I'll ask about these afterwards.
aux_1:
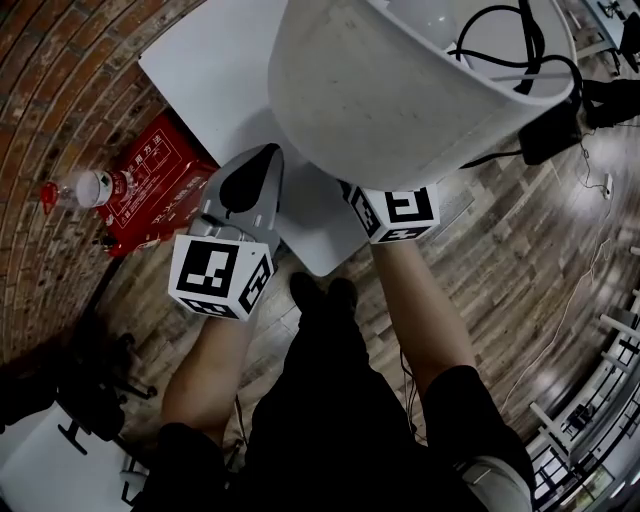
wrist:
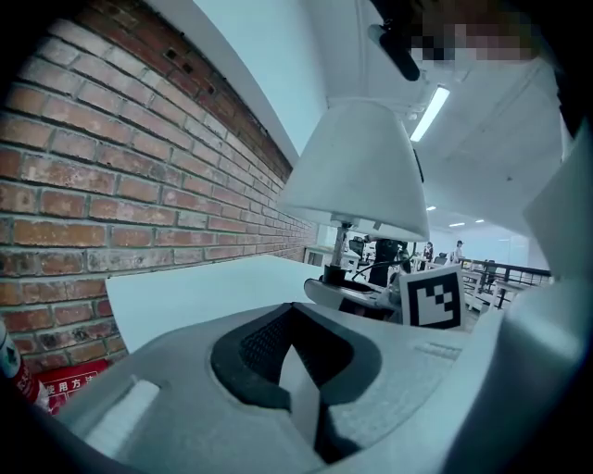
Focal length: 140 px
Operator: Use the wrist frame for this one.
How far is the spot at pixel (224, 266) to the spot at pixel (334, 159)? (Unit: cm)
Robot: approximately 54.5 cm
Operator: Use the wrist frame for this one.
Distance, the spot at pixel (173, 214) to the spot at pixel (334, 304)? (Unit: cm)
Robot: approximately 46.7 cm
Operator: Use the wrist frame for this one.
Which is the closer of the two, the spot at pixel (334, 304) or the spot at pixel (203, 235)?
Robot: the spot at pixel (334, 304)
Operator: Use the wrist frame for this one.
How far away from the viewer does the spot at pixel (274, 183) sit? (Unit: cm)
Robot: approximately 89.9 cm
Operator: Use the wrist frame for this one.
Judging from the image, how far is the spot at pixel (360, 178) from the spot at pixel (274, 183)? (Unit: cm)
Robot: approximately 86.1 cm
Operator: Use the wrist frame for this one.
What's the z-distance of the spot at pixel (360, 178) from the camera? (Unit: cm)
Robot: approximately 11.3 cm
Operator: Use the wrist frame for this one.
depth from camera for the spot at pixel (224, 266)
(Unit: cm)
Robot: approximately 51.9 cm
